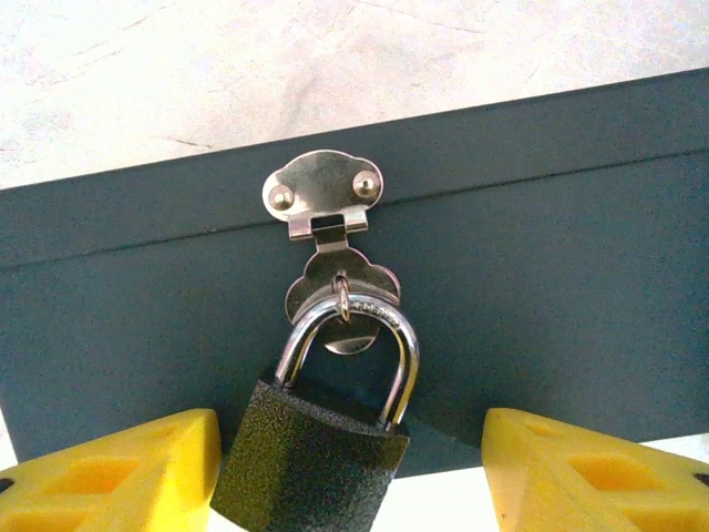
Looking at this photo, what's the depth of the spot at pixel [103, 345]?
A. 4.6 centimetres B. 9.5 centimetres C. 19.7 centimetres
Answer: B
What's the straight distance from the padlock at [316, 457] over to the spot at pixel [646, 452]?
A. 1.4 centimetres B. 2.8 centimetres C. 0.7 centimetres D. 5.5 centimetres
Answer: D
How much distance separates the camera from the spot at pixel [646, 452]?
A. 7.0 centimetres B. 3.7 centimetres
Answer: A
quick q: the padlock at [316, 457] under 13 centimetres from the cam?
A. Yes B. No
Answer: A
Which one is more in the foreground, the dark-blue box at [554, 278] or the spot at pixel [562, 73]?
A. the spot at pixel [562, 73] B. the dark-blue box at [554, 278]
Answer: B
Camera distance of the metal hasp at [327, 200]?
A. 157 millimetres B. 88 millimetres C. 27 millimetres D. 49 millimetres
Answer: B
